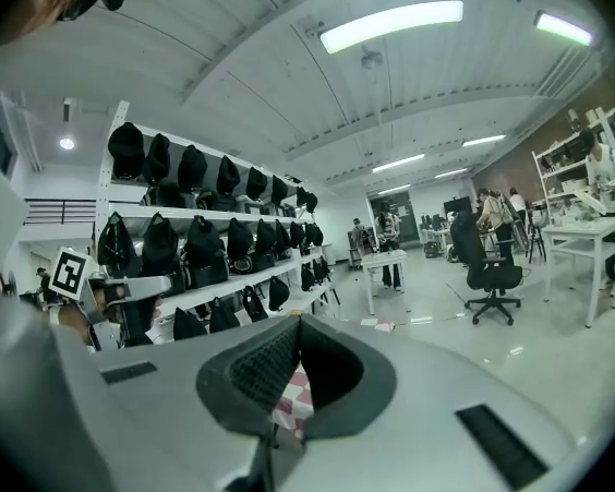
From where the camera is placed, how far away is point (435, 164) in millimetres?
3562

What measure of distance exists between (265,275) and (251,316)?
0.31 m

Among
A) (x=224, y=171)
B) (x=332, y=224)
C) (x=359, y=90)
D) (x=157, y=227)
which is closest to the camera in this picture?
(x=157, y=227)

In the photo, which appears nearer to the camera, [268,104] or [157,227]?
[157,227]

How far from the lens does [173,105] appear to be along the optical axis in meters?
1.06

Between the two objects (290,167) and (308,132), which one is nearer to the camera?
(308,132)

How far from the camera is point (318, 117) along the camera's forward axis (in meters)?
1.96

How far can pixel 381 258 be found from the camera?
2.21 meters

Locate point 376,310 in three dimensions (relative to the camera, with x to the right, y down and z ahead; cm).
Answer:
(101.8, 95.3, 226.8)

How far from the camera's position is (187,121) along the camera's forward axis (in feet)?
4.51

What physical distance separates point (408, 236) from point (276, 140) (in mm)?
4291

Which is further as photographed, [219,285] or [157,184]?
[219,285]

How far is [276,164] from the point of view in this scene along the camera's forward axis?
9.990ft

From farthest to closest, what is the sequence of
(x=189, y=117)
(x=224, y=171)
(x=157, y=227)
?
(x=189, y=117)
(x=224, y=171)
(x=157, y=227)

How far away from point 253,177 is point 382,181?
173.67 inches

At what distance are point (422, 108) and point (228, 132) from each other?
284.7 cm

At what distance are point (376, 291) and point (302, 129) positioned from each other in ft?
10.14

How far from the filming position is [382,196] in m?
4.58

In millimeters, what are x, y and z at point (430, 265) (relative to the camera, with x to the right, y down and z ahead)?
(2904, 499, 3418)

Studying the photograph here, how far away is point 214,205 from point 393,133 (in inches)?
129.35

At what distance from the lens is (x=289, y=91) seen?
1416mm

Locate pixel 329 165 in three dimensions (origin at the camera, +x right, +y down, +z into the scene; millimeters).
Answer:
(542, -1900, 3601)

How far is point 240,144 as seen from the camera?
2.19 m
